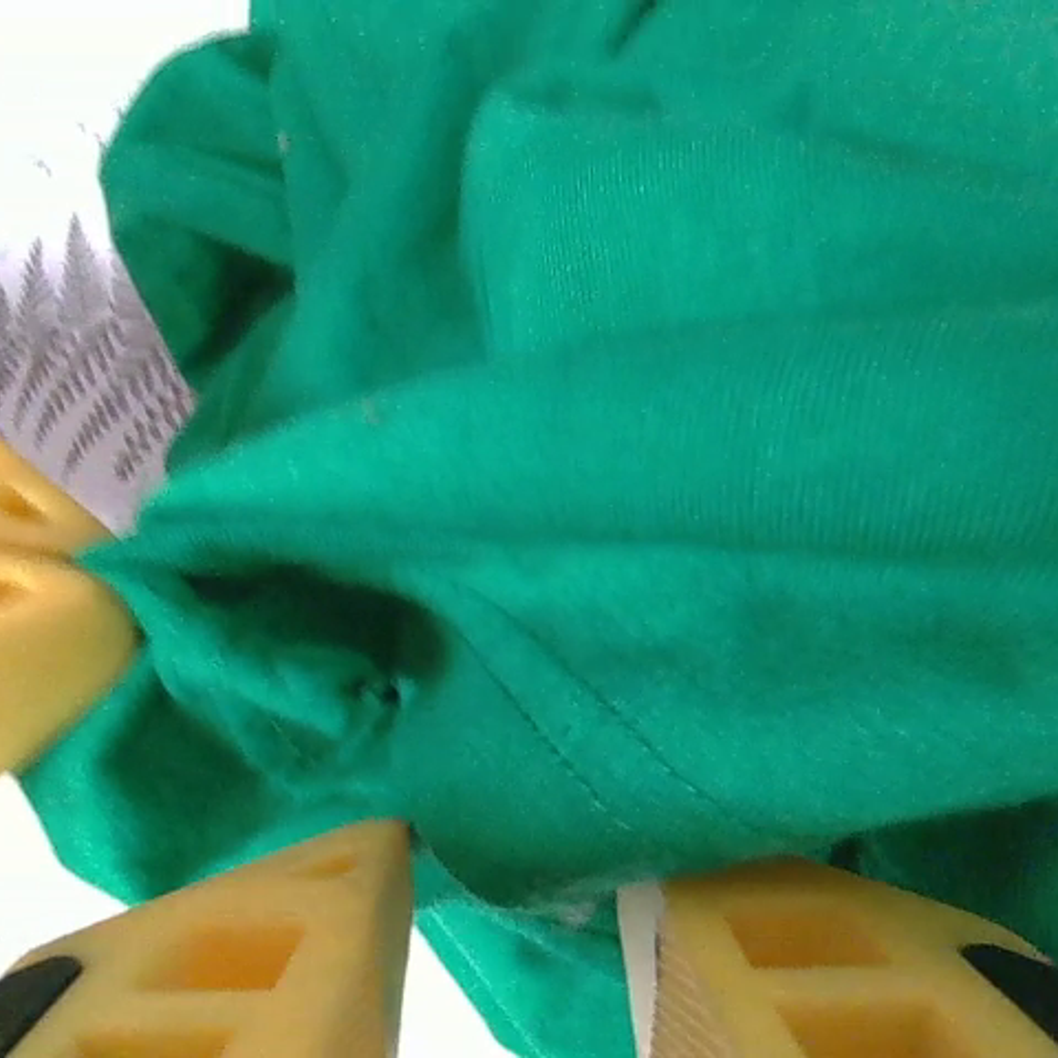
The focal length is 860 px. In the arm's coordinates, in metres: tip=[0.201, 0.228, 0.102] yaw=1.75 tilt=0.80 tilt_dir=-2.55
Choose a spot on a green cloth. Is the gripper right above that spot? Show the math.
Green cloth: at (505, 497)
Where the gripper would land: (515, 856)
Offset right in the picture ~ 0.008 m
Offset up in the picture ~ 0.034 m
Picture right, in the arm's axes = (cos(yaw), sin(yaw)) = (cos(1.75), sin(1.75)) = (-0.178, 0.984)
Picture up, in the arm's axes = (-sin(yaw), cos(yaw)) = (-0.984, -0.178)
Move = offset right * picture right + offset up * picture up = 0.008 * (-0.178, 0.984) + 0.034 * (-0.984, -0.178) = (-0.035, 0.002) m
New position = tip + move = (0.201, 0.228) + (-0.035, 0.002) = (0.166, 0.230) m
Distance to move = sqrt((-0.035)**2 + 0.002**2) = 0.035 m
Lined up (within 0.02 m)? 0.035 >= 0.02, so no
